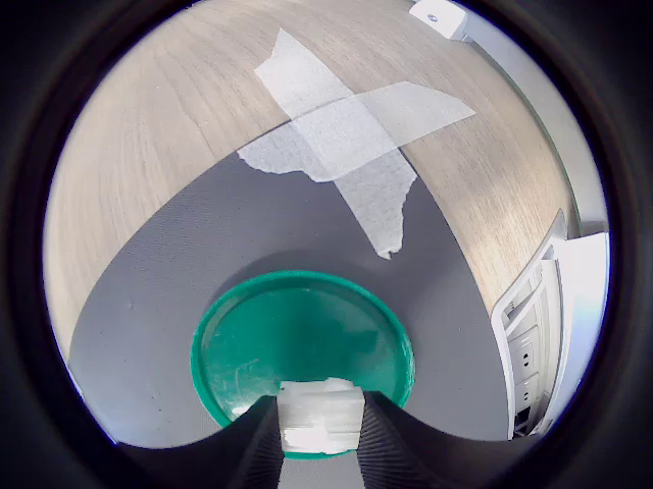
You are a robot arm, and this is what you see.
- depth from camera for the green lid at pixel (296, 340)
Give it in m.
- 0.098 m.
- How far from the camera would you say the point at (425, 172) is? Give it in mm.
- 107 mm.
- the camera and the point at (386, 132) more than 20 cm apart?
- No.
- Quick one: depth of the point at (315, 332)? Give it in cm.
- 9.8 cm.
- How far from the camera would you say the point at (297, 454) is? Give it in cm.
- 9.4 cm.
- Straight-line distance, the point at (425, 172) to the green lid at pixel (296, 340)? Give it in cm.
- 8.2 cm.
